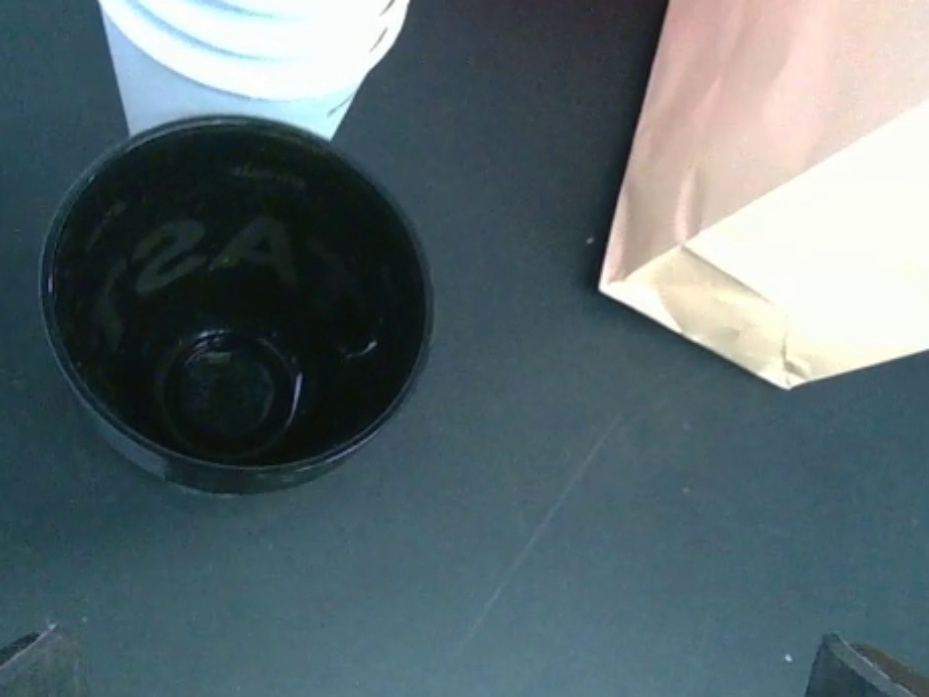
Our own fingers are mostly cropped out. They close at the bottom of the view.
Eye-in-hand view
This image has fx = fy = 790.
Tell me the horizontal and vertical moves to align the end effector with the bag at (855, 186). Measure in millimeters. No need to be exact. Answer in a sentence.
Move the gripper 125 mm to the right and 28 mm up.
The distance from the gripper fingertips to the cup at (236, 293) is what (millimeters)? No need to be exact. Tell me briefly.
About 190 mm straight-line.
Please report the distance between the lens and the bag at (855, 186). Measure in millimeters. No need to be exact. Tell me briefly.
Maybe 245 mm.
